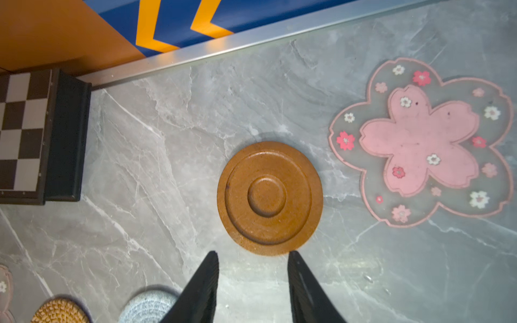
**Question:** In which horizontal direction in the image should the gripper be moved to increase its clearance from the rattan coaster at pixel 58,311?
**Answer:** Right.

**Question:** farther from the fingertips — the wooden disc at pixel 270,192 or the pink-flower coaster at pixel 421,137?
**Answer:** The pink-flower coaster.

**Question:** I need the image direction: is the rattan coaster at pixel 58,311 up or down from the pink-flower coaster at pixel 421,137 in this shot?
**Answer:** Down.

